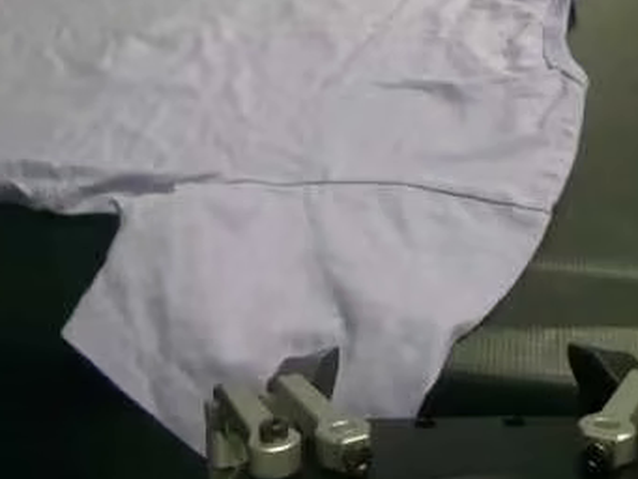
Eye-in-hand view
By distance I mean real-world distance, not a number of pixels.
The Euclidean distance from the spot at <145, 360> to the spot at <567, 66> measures 0.308 meters.
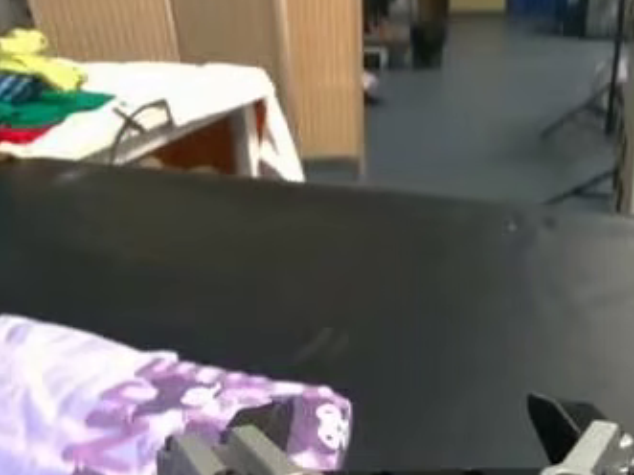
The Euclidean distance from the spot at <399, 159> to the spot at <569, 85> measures 1.735 meters.
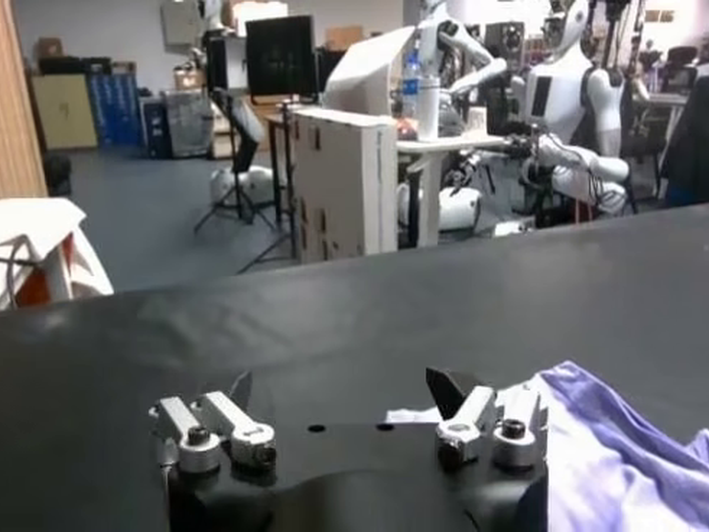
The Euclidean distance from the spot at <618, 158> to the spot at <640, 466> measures 1.941 meters.
